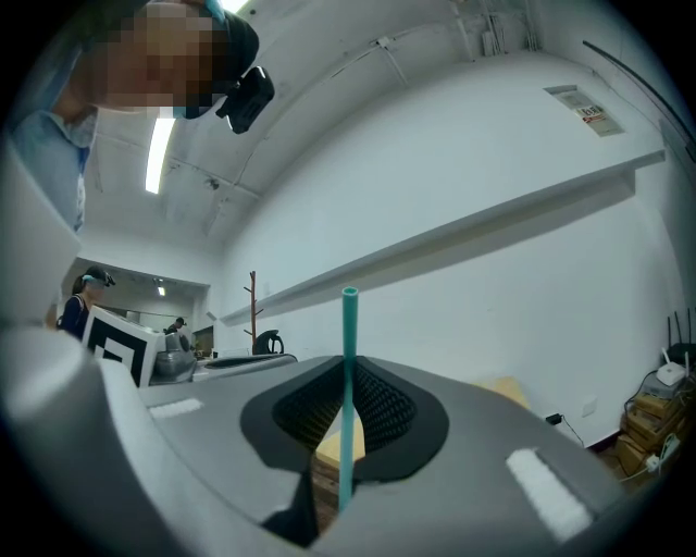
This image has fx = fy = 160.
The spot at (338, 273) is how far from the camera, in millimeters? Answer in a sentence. The z-distance from the camera to the spot at (338, 273) is 1098 mm.
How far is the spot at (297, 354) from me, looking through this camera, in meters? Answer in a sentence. In this image, the depth of the spot at (297, 354) is roughly 1.273 m.
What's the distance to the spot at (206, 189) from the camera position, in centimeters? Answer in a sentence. The distance from the camera to the spot at (206, 189) is 185.6 cm.
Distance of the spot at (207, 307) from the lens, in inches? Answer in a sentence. The spot at (207, 307) sits 97.1 in from the camera.
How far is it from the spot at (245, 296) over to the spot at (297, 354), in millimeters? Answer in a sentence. A string stretched from the spot at (245, 296) to the spot at (297, 354) would measure 1014 mm.
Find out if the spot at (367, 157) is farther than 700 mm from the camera Yes.
